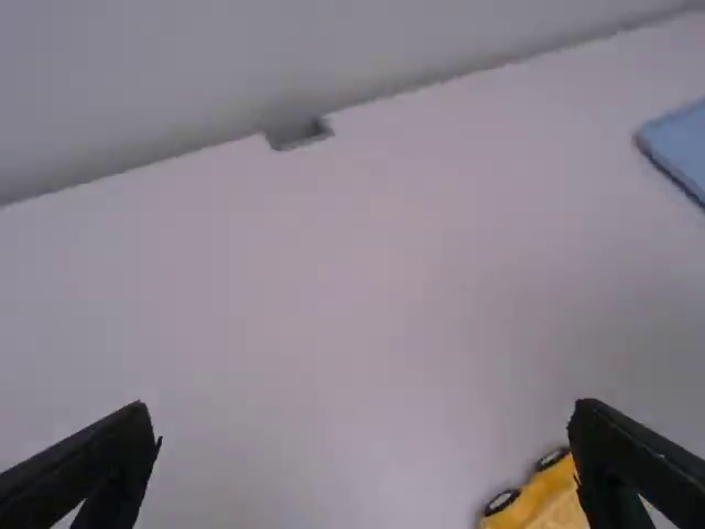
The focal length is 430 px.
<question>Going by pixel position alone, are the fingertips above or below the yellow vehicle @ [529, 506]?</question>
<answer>Above.</answer>
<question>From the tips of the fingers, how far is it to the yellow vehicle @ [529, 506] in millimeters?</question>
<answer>About 226 mm.</answer>
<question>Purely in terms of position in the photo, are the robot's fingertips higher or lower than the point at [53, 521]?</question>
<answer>Higher.</answer>
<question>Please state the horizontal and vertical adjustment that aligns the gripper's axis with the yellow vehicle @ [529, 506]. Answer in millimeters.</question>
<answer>Right: 102 mm and down: 174 mm.</answer>
